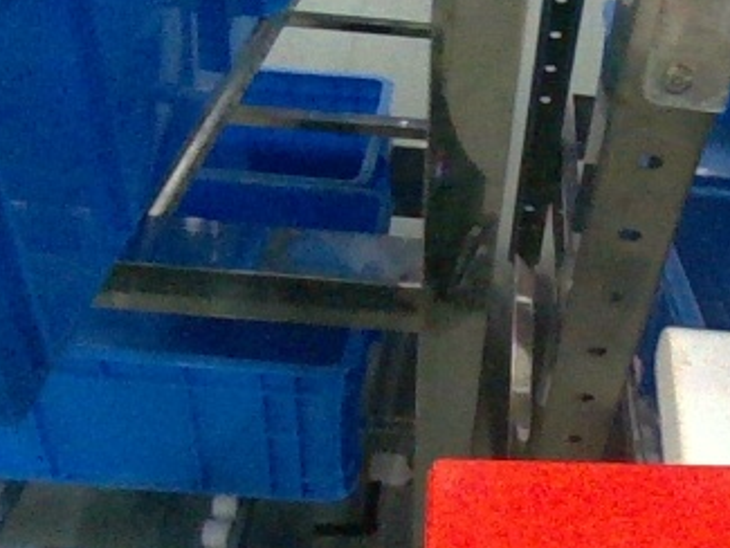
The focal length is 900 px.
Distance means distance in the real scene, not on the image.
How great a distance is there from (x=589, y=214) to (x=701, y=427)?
151mm

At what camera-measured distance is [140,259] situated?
0.588 metres

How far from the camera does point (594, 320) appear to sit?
517mm

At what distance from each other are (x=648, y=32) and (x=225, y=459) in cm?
58.9

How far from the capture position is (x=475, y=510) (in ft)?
0.242

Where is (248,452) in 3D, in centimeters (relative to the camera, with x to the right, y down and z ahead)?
(-10.5, 16.6, 84.0)

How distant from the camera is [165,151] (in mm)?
535

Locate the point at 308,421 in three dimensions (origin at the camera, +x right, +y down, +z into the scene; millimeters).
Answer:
(-49, 133, 811)

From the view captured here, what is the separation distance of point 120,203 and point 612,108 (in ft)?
0.799

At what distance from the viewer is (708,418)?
1.196 ft

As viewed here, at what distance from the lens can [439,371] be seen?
0.593 meters

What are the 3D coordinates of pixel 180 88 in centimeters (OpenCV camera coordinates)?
(-9.9, -10.0, 53.7)

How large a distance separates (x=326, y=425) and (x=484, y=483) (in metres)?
0.750

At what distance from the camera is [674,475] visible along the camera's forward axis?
0.236 feet

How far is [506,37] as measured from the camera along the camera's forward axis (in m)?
0.436

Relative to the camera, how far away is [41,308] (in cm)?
39.8
